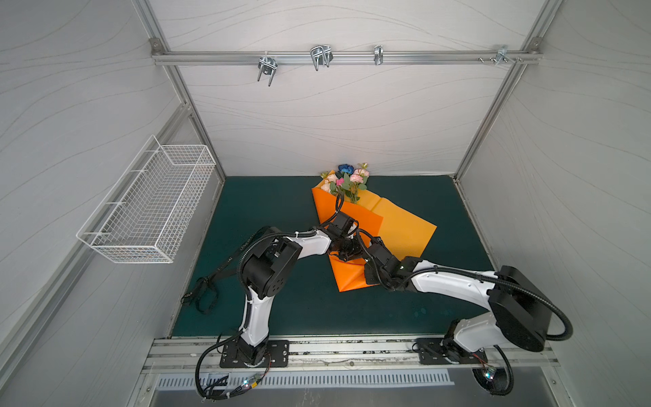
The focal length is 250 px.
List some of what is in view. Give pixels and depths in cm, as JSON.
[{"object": "white slotted cable duct", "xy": [286, 379], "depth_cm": 71.3}, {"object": "white wire basket", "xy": [146, 216], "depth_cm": 69.6}, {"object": "aluminium cross rail", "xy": [167, 57], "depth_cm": 80.2}, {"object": "small metal hook bracket", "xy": [378, 58], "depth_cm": 79.8}]
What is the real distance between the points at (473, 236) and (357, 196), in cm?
51.7
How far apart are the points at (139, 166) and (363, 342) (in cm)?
85.5
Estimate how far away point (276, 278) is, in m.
0.512
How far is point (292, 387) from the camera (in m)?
0.705
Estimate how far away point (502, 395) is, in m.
0.688
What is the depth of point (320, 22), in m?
0.766
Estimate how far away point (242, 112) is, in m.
0.998
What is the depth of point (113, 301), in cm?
64.1
